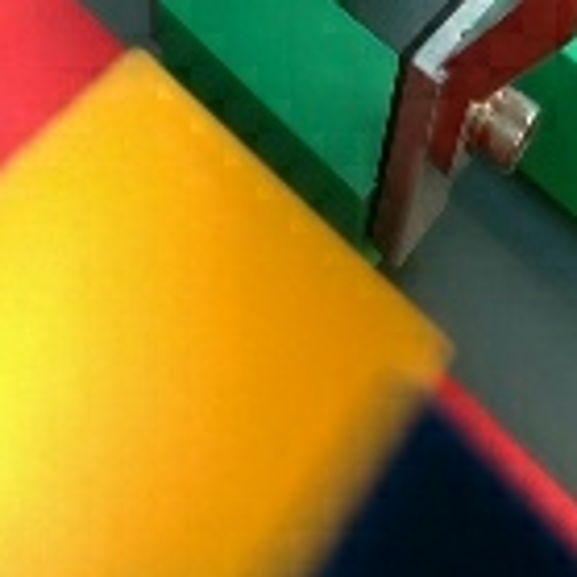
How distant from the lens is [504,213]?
163 millimetres

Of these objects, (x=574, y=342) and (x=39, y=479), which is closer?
(x=39, y=479)

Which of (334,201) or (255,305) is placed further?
(334,201)

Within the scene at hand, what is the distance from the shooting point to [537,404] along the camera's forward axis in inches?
5.62

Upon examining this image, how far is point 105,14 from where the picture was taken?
0.184 metres

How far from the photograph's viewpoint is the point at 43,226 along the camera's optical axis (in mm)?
55

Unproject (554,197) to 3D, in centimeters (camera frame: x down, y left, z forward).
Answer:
(-1.7, -6.6, 16.4)

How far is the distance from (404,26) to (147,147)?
14.6 cm

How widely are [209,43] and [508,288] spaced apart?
0.264 ft

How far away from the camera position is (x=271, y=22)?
5.64 inches

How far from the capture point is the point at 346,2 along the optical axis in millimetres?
193

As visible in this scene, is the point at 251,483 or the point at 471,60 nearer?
the point at 251,483

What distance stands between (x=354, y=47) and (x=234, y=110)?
28 millimetres

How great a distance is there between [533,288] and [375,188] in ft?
0.169

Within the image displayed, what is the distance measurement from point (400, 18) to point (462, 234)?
0.059 m

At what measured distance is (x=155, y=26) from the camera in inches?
6.02

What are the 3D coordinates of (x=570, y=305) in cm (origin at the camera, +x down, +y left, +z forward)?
(0.3, -6.5, 15.4)

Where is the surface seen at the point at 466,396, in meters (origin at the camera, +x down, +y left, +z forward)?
(0.010, -0.022, 0.082)

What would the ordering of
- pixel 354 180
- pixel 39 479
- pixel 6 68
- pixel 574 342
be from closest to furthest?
pixel 39 479 < pixel 6 68 < pixel 354 180 < pixel 574 342

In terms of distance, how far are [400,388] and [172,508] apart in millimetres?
19

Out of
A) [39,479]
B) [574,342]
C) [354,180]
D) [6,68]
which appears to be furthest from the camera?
[574,342]

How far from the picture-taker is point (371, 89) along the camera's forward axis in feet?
0.448

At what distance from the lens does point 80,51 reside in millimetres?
102
